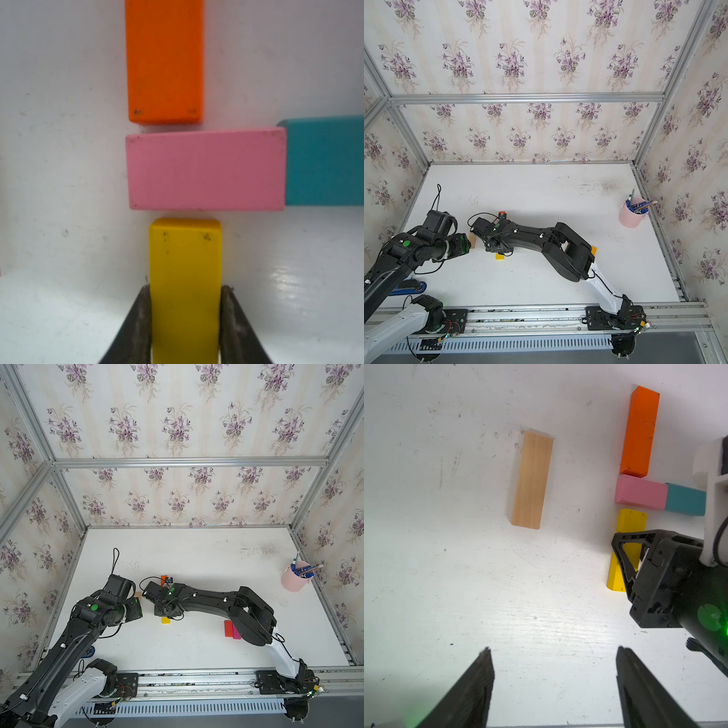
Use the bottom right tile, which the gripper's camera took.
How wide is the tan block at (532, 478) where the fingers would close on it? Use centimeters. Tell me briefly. About 2.8 centimetres.
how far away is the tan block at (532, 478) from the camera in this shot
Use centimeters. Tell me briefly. The tan block at (532, 478) sits about 20.7 centimetres away.
